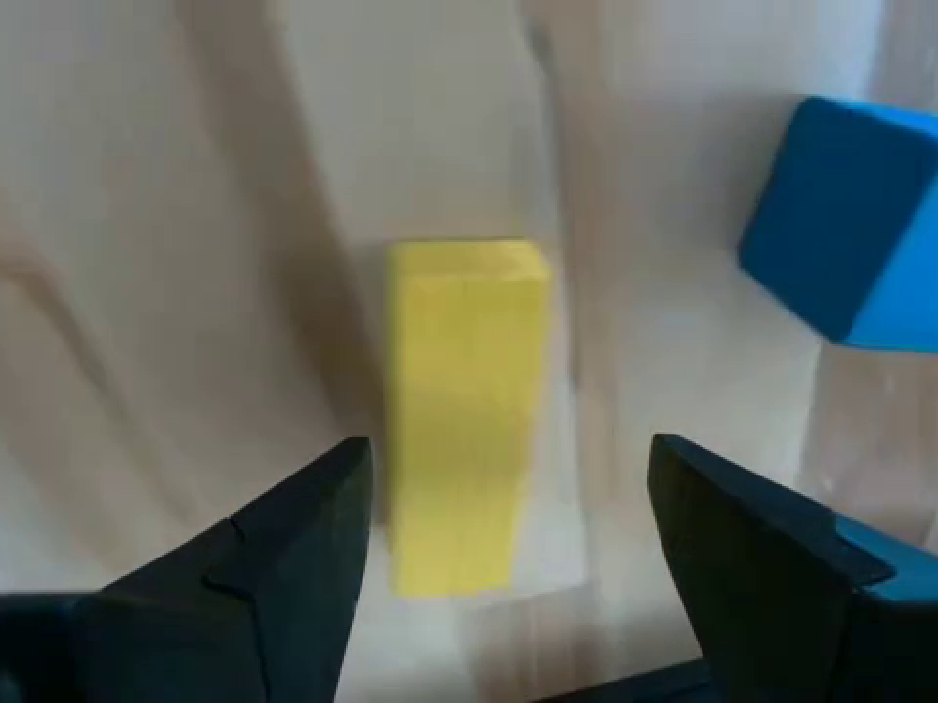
Excluding the object nearer the right edge of the view, which one remains, the yellow block at (469, 286) or the blue block at (907, 241)?
[A] the blue block [B] the yellow block
B

To tow the blue block at (907, 241) toward the nearer side edge of the picture, do you pull it right?
[A] yes [B] no
A

